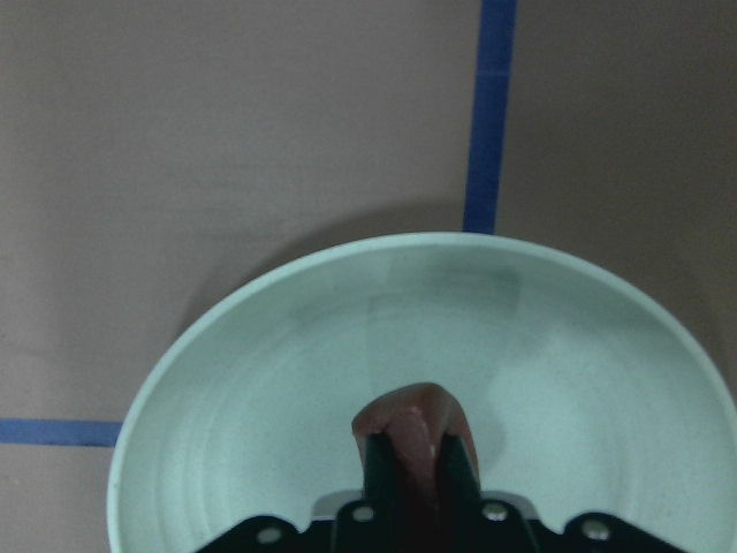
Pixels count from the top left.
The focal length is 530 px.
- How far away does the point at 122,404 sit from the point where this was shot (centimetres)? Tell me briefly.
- In camera coordinates, the point at 122,404 has a depth of 18.1 centimetres.
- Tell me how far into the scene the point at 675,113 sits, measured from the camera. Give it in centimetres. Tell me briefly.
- The z-distance from the camera to the point at 675,113 is 15.5 centimetres.
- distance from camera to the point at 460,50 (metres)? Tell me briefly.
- The distance from the camera to the point at 460,50 is 0.149 metres.
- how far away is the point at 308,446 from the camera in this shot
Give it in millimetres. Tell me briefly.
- In camera coordinates, the point at 308,446 has a depth of 182 millimetres.
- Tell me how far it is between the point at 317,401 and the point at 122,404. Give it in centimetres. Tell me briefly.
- Measured in 3D, the distance from the point at 317,401 to the point at 122,404 is 6.7 centimetres.
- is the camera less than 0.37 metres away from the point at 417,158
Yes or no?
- yes
